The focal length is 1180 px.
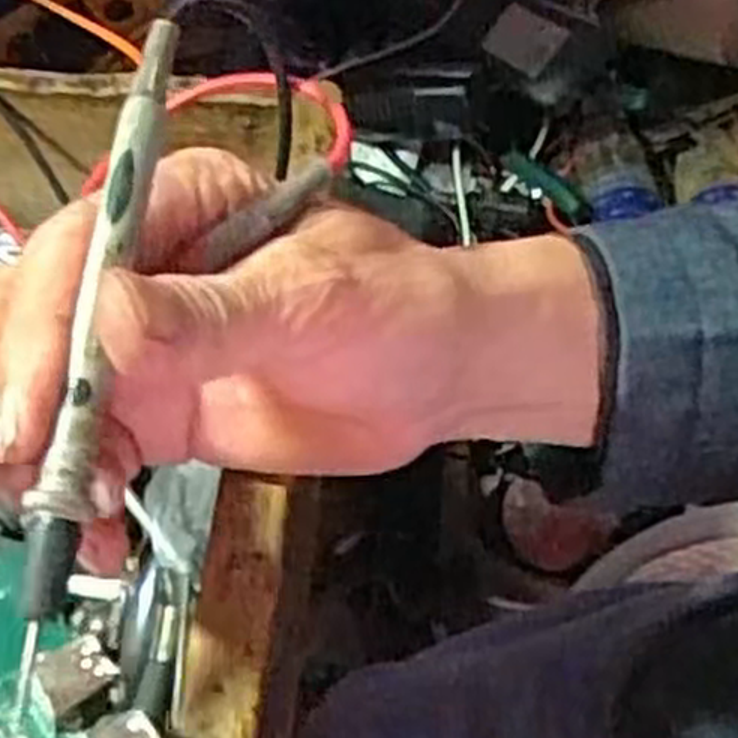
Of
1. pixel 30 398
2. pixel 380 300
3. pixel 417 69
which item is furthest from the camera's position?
pixel 417 69

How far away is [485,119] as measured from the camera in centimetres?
70.9

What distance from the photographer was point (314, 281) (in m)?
0.259

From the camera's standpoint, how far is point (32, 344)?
230 mm

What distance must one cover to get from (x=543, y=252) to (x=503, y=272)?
0.057ft

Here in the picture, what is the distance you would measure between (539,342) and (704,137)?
466 millimetres

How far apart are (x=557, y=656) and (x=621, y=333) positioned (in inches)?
9.05

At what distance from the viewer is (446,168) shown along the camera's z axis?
0.758 metres

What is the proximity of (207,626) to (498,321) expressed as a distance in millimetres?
104

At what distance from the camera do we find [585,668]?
1.658 feet

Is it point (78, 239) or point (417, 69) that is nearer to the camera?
point (78, 239)

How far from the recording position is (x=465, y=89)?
70.1cm

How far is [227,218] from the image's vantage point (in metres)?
0.271

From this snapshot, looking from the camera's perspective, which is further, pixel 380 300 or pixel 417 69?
pixel 417 69

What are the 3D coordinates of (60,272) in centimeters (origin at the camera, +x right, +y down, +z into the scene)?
(-6.3, -2.0, 23.9)

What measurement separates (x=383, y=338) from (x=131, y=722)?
0.335ft

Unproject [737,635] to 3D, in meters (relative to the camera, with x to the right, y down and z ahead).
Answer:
(0.140, 0.099, 0.485)

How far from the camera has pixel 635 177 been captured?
2.328ft

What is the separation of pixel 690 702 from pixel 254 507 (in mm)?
229

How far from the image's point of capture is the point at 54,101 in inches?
16.61

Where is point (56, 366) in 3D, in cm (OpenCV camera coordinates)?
(-6.1, -0.1, 23.1)

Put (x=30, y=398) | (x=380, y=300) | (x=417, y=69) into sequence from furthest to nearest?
(x=417, y=69) → (x=380, y=300) → (x=30, y=398)

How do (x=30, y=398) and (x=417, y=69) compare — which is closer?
(x=30, y=398)
